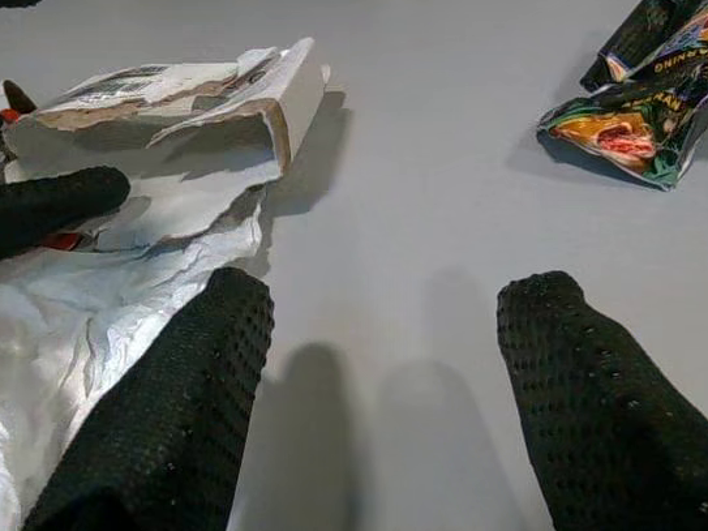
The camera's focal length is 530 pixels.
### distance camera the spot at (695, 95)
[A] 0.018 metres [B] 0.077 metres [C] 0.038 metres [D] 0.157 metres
[D] 0.157 metres

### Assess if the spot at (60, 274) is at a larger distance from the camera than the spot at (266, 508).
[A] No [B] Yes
[B] Yes

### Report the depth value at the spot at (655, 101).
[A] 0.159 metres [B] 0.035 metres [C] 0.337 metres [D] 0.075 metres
[A] 0.159 metres

